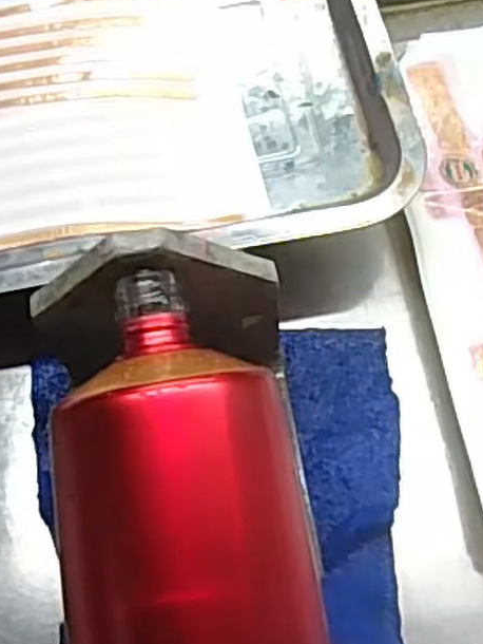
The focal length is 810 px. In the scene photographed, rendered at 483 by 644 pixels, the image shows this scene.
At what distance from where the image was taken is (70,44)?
41.5 cm

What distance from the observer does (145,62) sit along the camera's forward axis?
409 millimetres

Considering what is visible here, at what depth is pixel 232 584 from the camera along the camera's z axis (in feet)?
0.861

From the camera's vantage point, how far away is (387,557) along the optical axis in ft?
1.195

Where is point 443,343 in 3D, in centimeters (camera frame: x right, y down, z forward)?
(9.1, 0.9, 37.6)

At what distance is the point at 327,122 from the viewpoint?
0.390 m

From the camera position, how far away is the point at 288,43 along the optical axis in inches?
16.19

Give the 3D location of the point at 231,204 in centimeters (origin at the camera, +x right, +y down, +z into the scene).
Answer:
(-0.5, -5.5, 37.5)

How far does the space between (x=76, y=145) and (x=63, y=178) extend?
1.9 cm

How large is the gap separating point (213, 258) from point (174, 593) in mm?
115

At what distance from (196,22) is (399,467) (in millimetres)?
246

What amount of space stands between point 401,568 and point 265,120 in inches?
8.43

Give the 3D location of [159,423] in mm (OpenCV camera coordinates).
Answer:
(-26, 32, 260)

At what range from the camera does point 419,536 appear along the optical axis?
370mm

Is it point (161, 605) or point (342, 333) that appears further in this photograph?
point (342, 333)

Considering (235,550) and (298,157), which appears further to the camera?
(298,157)

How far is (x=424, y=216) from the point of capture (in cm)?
40.2

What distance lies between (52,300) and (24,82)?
15.8 cm

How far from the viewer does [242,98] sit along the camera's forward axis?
0.400m

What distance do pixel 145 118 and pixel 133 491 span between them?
0.693 ft
